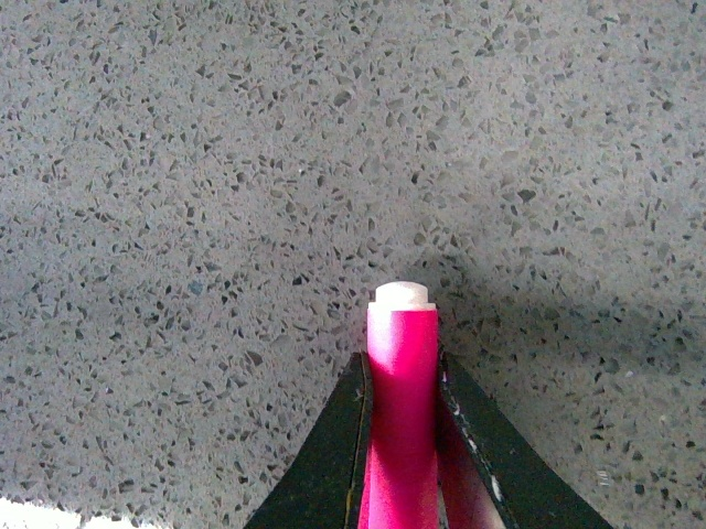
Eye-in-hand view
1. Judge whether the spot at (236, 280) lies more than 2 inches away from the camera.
yes
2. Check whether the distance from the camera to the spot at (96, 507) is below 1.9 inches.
no
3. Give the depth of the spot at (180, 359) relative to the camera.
4.4 inches
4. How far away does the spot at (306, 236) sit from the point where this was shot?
4.3 inches
